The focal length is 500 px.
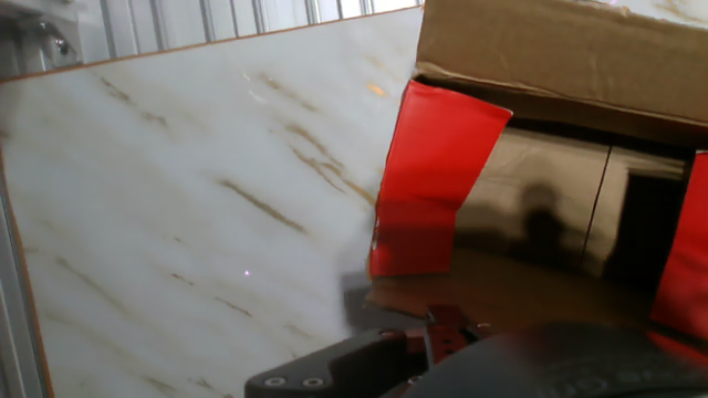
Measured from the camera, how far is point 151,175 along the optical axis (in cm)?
44.4

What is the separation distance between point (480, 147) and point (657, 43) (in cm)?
10.2

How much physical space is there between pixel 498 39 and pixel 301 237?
0.25m

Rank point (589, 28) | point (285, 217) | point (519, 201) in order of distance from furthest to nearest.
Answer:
point (285, 217)
point (519, 201)
point (589, 28)

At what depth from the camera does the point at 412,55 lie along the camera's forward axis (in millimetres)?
408

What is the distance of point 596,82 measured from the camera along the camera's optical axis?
245 millimetres

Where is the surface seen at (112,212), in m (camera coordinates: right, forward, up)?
(-0.224, 0.452, -0.010)

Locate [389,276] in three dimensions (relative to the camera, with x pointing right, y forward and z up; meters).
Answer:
(0.017, 0.292, -0.044)

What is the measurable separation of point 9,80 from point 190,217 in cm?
20.6

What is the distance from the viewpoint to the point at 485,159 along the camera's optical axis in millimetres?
297

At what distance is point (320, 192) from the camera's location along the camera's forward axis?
1.408 ft

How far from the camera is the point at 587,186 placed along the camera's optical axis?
1.313 ft

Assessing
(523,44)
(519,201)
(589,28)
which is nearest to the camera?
(589,28)

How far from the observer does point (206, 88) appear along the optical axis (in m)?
0.43

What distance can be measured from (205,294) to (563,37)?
359 millimetres

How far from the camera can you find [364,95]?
1.362ft

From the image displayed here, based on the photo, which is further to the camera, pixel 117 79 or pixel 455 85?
pixel 117 79

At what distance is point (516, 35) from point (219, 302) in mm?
337

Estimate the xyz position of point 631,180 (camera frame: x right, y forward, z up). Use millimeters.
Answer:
(212, 395, 16)

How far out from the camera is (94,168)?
0.45 m

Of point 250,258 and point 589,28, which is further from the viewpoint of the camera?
point 250,258

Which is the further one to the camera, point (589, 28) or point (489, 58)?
point (489, 58)

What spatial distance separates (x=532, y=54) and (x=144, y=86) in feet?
1.09
